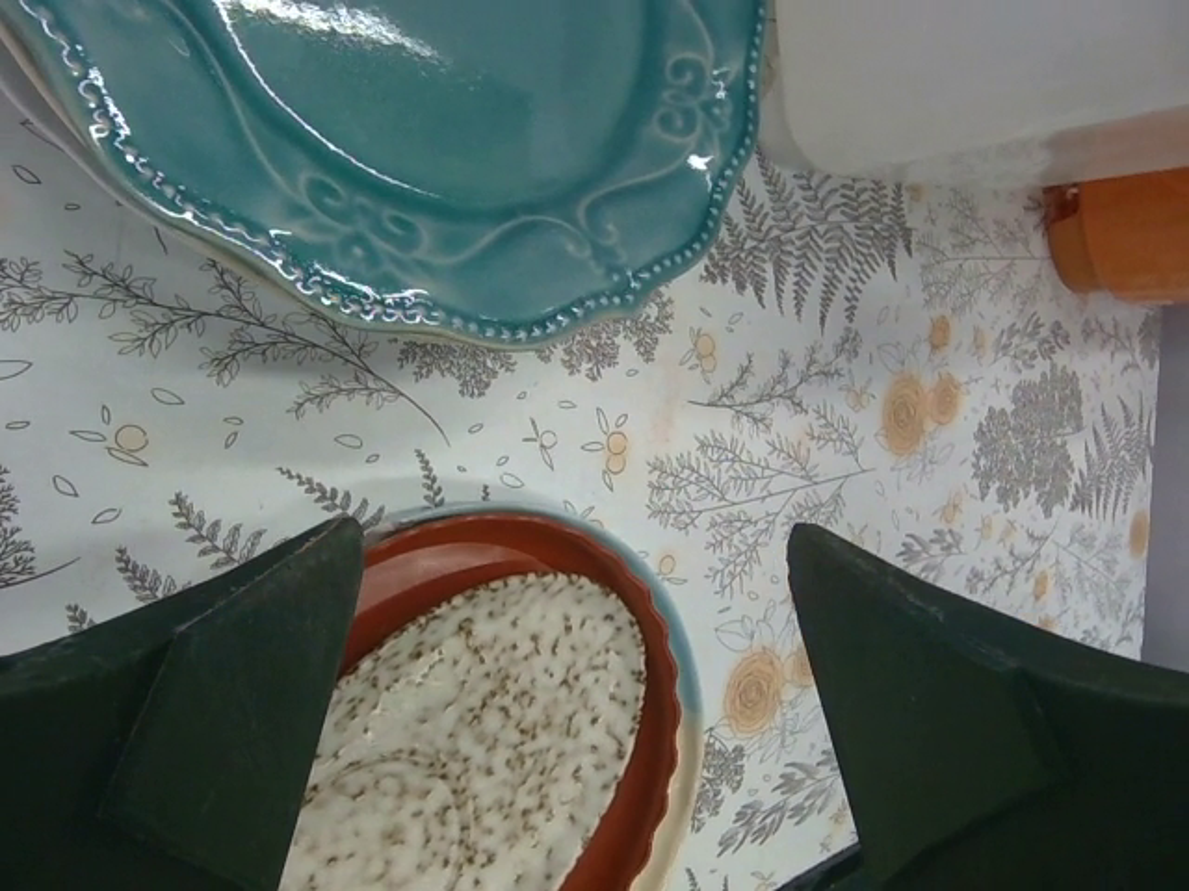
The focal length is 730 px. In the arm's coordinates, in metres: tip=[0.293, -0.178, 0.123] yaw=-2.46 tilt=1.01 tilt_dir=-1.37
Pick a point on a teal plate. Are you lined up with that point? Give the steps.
Teal plate: at (480, 171)
Where the gripper would land if lowered vertically: (384, 500)
Gap right in the picture: about 0.004 m
Gap up in the picture: about 0.089 m
Picture right, in the arm's axes = (cos(yaw), sin(yaw)) = (cos(-2.46), sin(-2.46)) = (-0.777, -0.630)
Picture up, in the arm's axes = (-sin(yaw), cos(yaw)) = (0.630, -0.777)
Move = gap right * picture right + gap up * picture up = 0.004 * (-0.777, -0.630) + 0.089 * (0.630, -0.777) = (0.053, -0.072) m
Goal = tip + move = (0.293, -0.178) + (0.053, -0.072) = (0.346, -0.250) m
Length of the move = sqrt(0.053^2 + (-0.072)^2) = 0.089 m
Lined up (within 0.02 m)? 0.089 >= 0.02, so no
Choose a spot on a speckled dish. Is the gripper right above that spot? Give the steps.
Speckled dish: at (443, 552)
Where the gripper would land if lowered vertically: (384, 500)
Gap right in the picture: about 0.013 m
Gap up in the picture: about -0.016 m
Picture right, in the arm's axes = (cos(yaw), sin(yaw)) = (cos(-2.46), sin(-2.46)) = (-0.777, -0.630)
Picture up, in the arm's axes = (-sin(yaw), cos(yaw)) = (0.630, -0.777)
Move = gap right * picture right + gap up * picture up = 0.013 * (-0.777, -0.630) + (-0.016) * (0.630, -0.777) = (-0.020, 0.004) m
Goal = tip + move = (0.293, -0.178) + (-0.020, 0.004) = (0.273, -0.174) m
Length of the move = sqrt((-0.020)^2 + 0.004^2) = 0.02040 m
Lined up (within 0.02 m)? 0.02040 >= 0.02, so no
